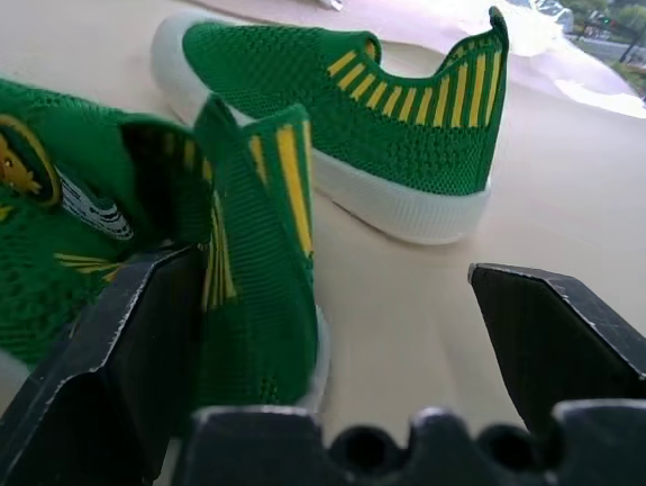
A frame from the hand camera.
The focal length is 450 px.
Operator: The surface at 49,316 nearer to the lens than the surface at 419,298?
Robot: Yes
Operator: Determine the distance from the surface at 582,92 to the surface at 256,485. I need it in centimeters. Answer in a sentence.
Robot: The direct distance between the surface at 582,92 and the surface at 256,485 works out to 49 cm.
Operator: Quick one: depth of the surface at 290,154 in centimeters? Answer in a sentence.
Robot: The surface at 290,154 sits 9 cm from the camera.
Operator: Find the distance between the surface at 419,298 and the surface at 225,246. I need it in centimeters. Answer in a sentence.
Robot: The straight-line distance between the surface at 419,298 and the surface at 225,246 is 8 cm.
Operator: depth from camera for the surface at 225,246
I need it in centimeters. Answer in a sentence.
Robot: The surface at 225,246 appears at a camera distance of 9 cm.
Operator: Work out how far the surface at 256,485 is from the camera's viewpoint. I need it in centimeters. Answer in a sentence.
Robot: The distance from the camera to the surface at 256,485 is 4 cm.
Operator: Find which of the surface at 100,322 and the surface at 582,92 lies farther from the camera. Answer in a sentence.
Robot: Between the surface at 100,322 and the surface at 582,92, the one lying at greater depth is the surface at 582,92.
